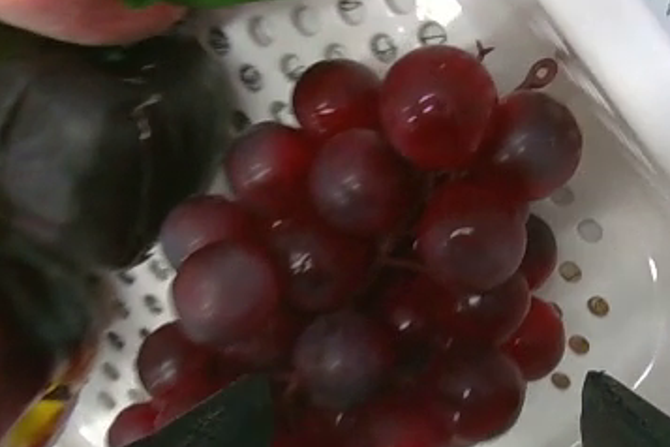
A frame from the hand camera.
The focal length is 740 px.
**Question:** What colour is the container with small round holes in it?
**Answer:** The container with the holes is white.

**Question:** How far ahead, along the approach direction, is the dark purple round fruit at (96, 143) from the gripper fingers? A rough figure will do.
**Answer:** About 0.04 metres, forward only.

**Question:** I want to know the distance between the gripper fingertips and the dark red grapes at (378, 256). A rough figure will do.
**Answer:** Around 0.03 metres to the dark red grapes at (378, 256).

**Question:** quick check: the dark purple round fruit at (96, 143) left or right of the tool tip
**Answer:** Pretty sure it's left.

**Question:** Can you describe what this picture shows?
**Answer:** A bunch of shiny dark red grapes lies in a white container with holes, beside a glossy dark purple, nearly black item, with two dark gripper fingertips at the bottom edge.

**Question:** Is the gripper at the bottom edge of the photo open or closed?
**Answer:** It is open.

